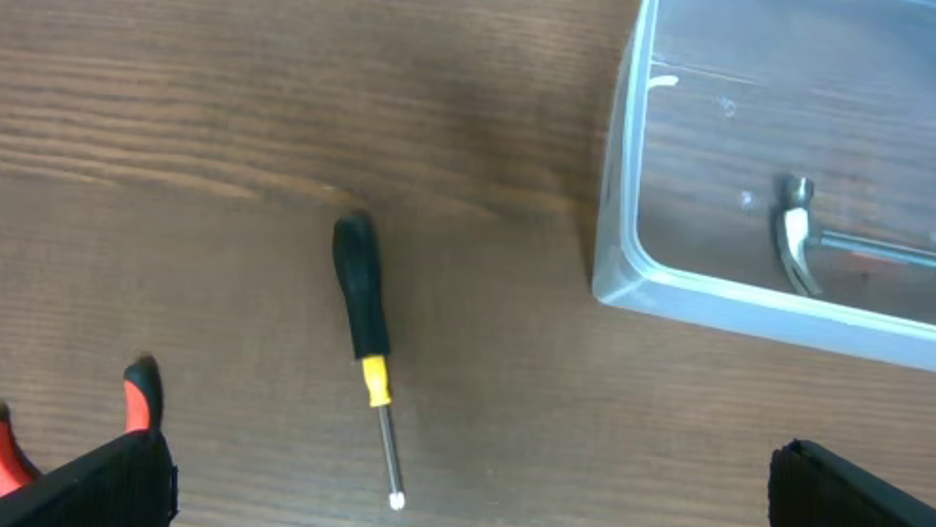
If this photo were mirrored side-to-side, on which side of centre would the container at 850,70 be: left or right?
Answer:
Left.
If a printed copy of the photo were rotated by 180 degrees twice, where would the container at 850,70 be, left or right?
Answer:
Right.
